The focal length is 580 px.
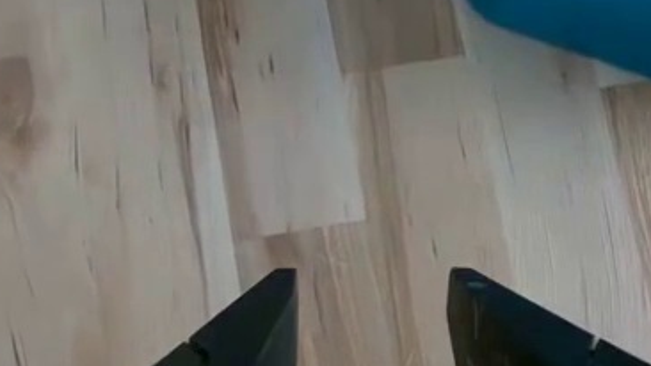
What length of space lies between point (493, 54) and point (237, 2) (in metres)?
0.090

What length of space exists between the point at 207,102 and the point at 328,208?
0.176ft

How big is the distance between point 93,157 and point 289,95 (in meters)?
0.067

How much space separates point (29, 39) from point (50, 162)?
0.043m

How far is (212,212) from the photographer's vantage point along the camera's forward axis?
0.615ft

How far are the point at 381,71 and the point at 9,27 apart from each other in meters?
0.126

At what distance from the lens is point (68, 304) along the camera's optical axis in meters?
0.181

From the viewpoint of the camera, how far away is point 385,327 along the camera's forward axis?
184 millimetres

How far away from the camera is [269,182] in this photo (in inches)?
7.47

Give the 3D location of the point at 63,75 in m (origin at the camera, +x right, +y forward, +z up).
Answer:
(-0.087, 0.192, 0.036)

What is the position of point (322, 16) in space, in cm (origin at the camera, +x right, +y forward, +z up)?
(-0.1, 19.9, 5.7)

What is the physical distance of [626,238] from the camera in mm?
192

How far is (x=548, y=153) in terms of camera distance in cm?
19.6

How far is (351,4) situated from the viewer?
0.201 m

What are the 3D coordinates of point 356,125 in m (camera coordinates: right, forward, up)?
(0.010, 0.194, 0.019)

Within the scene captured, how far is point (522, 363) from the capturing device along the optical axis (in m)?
0.074

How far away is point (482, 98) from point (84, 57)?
13.5 centimetres

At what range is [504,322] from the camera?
0.080 metres
